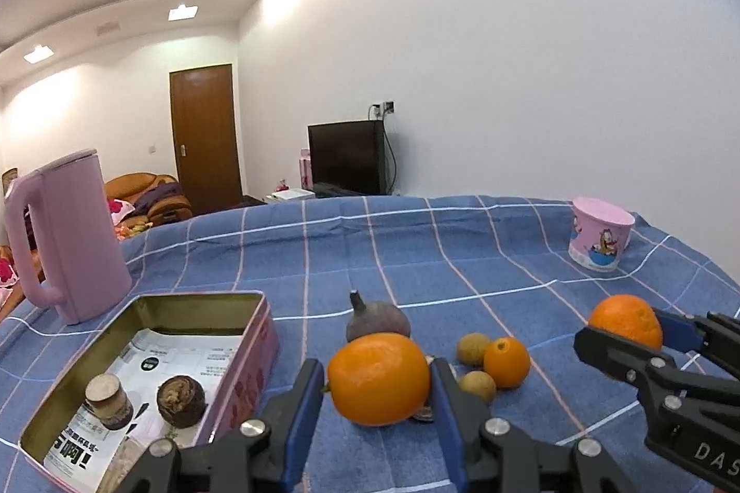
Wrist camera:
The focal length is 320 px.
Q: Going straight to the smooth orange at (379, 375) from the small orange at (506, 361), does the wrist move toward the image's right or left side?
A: left
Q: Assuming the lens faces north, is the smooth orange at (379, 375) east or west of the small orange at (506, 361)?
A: west
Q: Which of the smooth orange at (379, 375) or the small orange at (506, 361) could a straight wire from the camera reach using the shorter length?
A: the smooth orange
